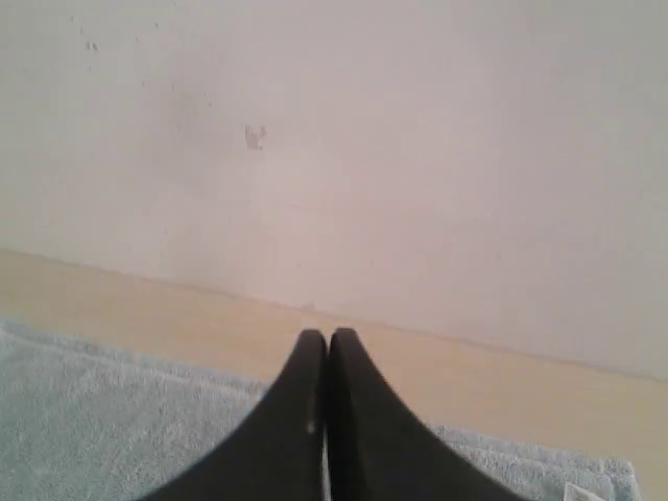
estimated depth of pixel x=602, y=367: 60.7 cm
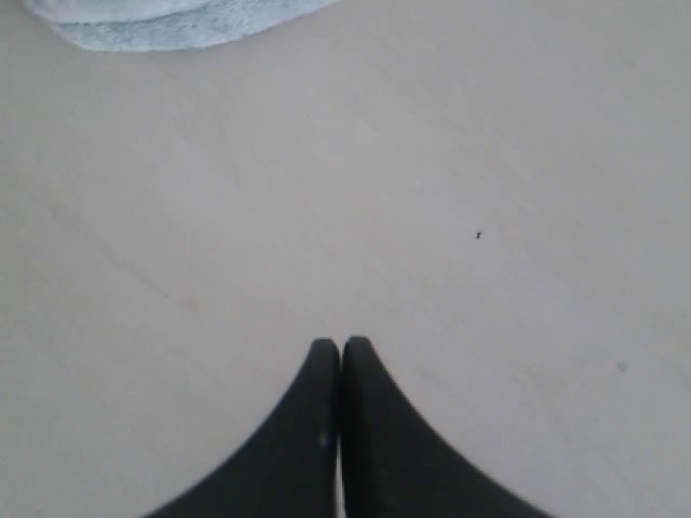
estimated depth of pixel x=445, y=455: 7.3 cm
